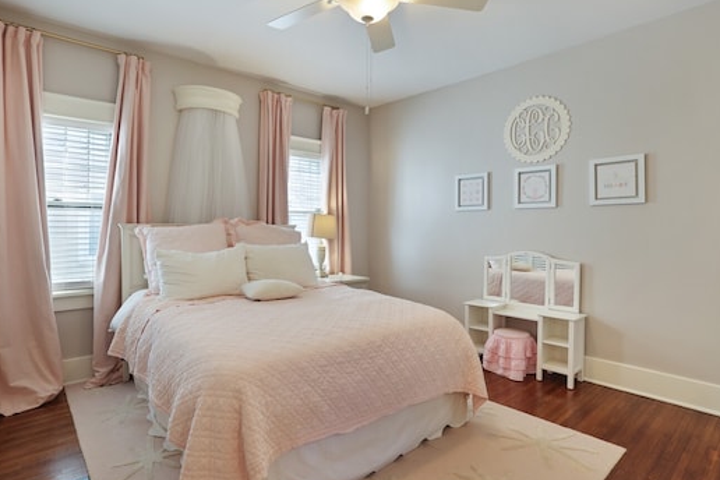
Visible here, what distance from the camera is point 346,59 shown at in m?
3.44

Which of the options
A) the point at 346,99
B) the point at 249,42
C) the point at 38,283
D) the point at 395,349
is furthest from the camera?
the point at 346,99

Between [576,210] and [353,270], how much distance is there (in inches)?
97.0

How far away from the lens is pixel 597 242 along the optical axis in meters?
3.19

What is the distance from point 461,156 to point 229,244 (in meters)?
2.36

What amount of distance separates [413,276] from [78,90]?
3.46 meters

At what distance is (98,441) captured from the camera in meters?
2.19

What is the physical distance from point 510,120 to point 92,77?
344 centimetres

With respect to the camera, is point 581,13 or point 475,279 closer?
point 581,13

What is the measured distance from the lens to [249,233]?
10.9ft

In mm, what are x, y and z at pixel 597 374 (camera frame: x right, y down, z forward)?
(1842, 1044, 3204)

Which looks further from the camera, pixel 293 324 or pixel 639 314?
pixel 639 314

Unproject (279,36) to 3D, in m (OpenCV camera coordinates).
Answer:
(-0.62, -1.55, 3.04)

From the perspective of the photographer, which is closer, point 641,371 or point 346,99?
point 641,371

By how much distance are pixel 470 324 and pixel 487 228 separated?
913mm

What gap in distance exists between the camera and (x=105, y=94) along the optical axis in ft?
10.0

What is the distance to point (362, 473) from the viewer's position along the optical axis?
6.27ft

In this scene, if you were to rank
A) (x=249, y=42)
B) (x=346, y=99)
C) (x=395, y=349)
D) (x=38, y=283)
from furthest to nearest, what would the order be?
1. (x=346, y=99)
2. (x=249, y=42)
3. (x=38, y=283)
4. (x=395, y=349)

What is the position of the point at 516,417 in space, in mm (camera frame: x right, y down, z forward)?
(987, 1122, 2593)

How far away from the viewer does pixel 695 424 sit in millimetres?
2547

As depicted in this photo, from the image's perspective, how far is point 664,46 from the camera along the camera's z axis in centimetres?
284

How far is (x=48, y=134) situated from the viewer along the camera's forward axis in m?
2.87

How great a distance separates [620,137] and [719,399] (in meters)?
1.87
